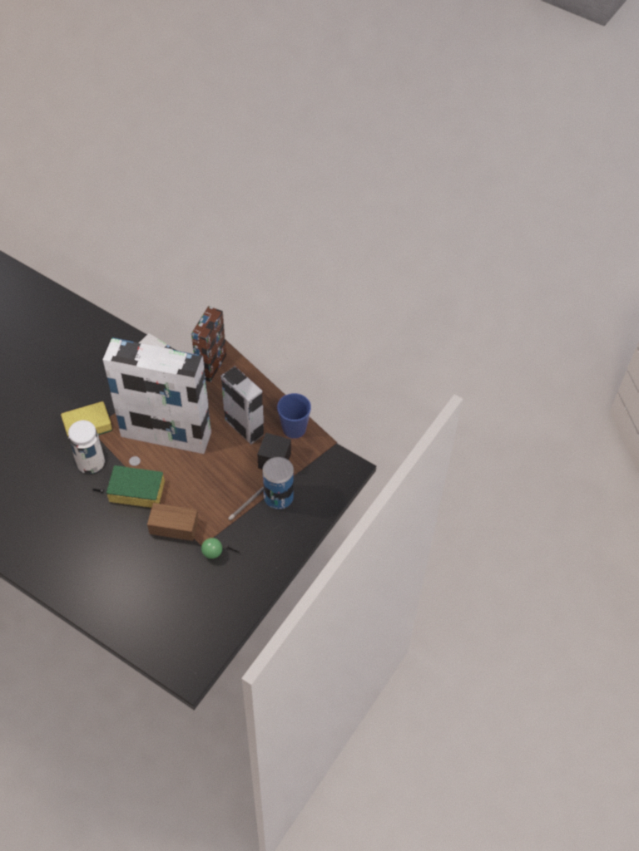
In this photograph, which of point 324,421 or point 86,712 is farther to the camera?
point 324,421

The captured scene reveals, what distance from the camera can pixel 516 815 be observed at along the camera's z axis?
10.030 ft

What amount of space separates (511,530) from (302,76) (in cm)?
222.7

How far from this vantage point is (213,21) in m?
4.89

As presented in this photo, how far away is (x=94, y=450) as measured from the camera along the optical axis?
250.6 cm

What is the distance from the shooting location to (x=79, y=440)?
2.46 metres

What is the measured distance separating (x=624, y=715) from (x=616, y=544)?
0.55 metres

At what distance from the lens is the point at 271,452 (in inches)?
100.06

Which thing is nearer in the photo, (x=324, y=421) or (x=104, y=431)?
(x=104, y=431)

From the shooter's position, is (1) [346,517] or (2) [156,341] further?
(1) [346,517]

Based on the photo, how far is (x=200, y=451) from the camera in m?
2.60

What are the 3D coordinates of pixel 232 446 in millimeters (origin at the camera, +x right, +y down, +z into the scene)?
(-201, 49, 2620)

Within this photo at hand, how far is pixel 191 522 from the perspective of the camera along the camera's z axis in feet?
8.07

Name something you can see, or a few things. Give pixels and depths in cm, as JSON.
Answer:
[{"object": "jar", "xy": [86, 447], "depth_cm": 247.9}]

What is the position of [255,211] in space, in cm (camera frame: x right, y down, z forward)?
(-24.0, -80.7, 427.2)

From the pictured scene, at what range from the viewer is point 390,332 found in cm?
396.5

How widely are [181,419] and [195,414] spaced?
4.5 cm

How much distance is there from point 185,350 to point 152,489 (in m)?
1.46
